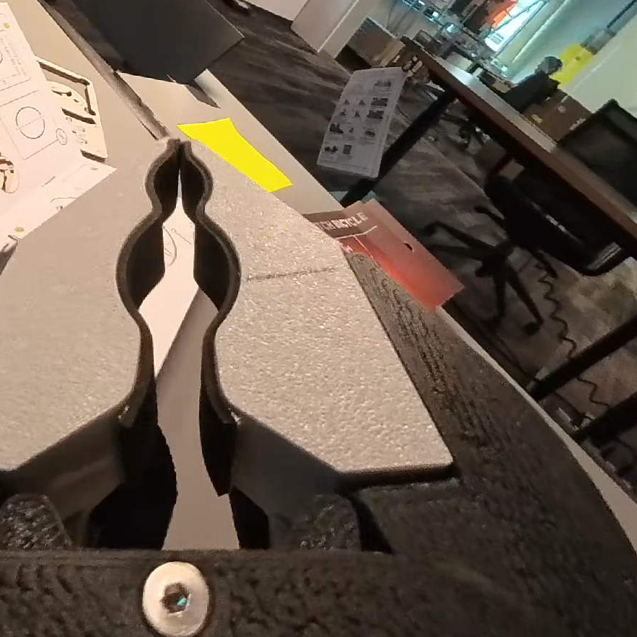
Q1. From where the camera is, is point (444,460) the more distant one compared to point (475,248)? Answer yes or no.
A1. No

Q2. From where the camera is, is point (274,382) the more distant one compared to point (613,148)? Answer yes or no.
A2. No

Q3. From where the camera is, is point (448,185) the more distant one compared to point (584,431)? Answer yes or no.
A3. Yes

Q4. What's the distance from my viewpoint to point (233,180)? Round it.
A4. 0.1 metres

